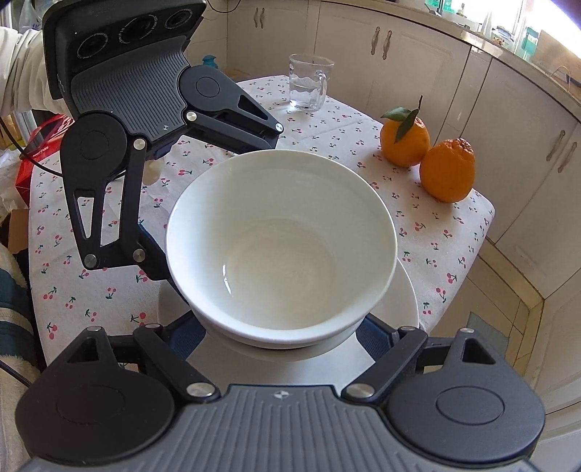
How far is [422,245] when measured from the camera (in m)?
0.277

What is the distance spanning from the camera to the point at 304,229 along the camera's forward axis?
0.517ft

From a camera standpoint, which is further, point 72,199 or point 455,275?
point 455,275

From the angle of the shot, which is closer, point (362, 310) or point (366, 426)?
point (366, 426)

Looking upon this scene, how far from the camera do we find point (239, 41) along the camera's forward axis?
4.722ft

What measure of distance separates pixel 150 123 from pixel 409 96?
1.134 metres

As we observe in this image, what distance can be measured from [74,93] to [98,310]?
17.9 centimetres

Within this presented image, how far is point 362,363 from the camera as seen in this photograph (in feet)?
0.611

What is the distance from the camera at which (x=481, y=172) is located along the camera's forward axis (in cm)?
82.1

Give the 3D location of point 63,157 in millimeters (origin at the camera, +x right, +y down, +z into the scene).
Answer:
(-118, -50, 105)

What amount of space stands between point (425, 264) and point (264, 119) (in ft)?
0.707

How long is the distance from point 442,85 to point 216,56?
1572 mm

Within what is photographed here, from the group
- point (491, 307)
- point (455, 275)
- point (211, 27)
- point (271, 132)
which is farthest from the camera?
point (211, 27)

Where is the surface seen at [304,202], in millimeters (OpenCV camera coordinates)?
(13, -27, 154)

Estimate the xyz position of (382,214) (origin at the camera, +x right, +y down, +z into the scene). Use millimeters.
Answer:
(49, -17, 124)

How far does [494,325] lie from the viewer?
2.581ft

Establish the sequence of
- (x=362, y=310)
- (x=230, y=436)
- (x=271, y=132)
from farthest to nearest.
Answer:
(x=271, y=132)
(x=362, y=310)
(x=230, y=436)

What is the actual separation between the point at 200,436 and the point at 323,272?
114 mm

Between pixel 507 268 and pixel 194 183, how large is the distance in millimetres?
1293

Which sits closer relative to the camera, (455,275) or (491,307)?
(455,275)

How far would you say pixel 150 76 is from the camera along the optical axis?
13.0cm

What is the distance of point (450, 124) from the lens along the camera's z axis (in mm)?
833

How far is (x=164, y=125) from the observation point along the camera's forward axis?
0.139 m
